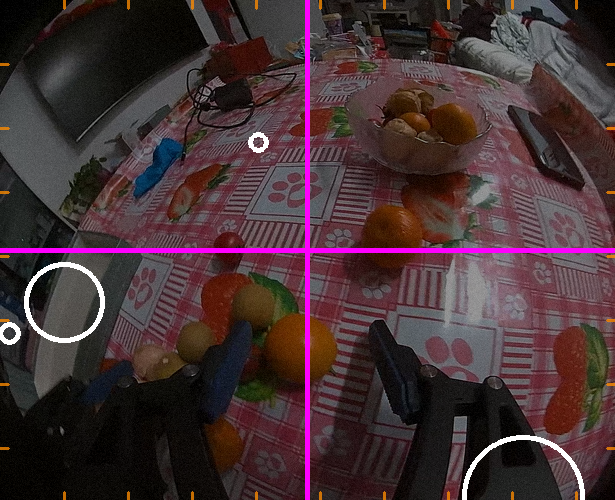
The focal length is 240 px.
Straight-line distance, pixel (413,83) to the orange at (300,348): 251 mm.
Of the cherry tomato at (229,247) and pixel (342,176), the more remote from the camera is pixel (342,176).
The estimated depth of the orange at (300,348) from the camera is 99 mm.
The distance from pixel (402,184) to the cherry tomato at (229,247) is 139 mm.
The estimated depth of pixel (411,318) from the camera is 121 mm.
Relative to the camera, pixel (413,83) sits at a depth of 169 mm.
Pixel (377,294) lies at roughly 133 mm from the camera.
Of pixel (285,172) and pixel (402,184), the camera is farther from pixel (285,172).
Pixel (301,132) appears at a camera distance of 240 mm.
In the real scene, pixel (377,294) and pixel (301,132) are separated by 203 mm, point to point.
